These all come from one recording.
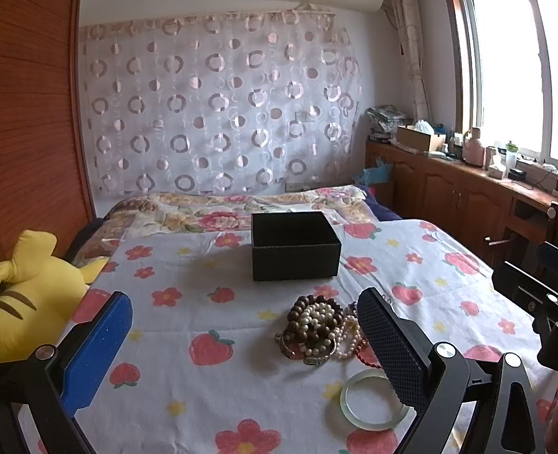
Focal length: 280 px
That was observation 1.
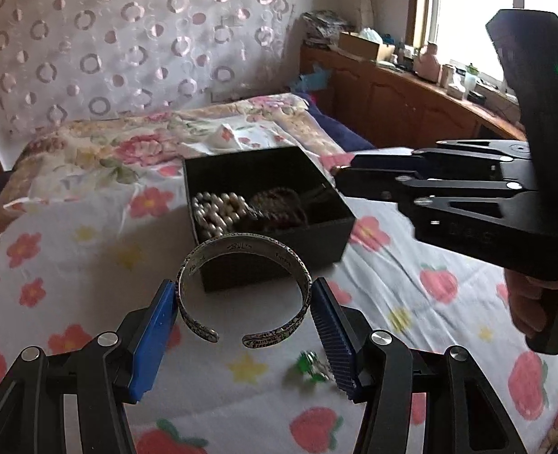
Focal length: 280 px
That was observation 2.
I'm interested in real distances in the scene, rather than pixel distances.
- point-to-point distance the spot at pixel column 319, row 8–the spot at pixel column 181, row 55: 1.2 metres.
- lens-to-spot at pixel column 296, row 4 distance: 1.6 metres.
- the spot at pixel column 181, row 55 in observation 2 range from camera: 1.6 metres.
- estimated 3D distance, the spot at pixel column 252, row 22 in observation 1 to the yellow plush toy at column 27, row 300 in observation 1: 2.2 metres.
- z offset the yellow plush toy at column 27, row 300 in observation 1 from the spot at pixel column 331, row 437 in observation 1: 0.2 metres.
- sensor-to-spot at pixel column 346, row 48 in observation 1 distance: 2.0 metres.
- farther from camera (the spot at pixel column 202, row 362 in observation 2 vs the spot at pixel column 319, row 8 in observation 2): The spot at pixel column 319, row 8 in observation 2.
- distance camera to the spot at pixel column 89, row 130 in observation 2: 1.0 metres.
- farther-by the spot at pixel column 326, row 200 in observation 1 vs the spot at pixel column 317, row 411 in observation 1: 1.3 metres.
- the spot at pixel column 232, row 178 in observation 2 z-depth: 0.3 metres.
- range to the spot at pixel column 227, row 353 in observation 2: 0.2 metres.
